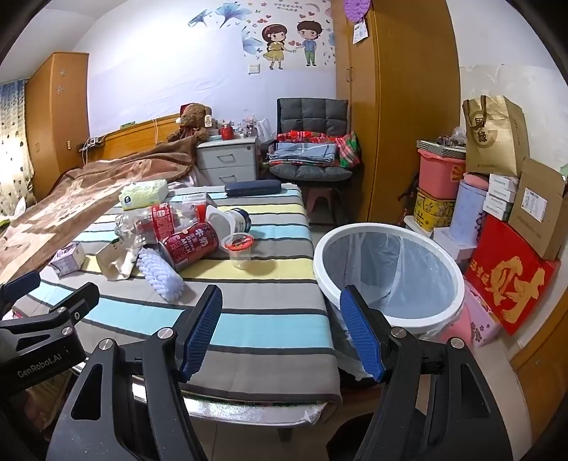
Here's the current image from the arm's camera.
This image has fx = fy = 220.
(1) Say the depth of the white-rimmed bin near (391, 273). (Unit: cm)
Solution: 39.3
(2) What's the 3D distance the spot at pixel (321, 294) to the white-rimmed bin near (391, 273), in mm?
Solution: 224
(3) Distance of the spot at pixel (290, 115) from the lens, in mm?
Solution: 1176
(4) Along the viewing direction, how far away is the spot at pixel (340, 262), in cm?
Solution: 37.2
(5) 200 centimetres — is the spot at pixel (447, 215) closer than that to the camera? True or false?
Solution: True.
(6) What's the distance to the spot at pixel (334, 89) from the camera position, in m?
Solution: 1.405
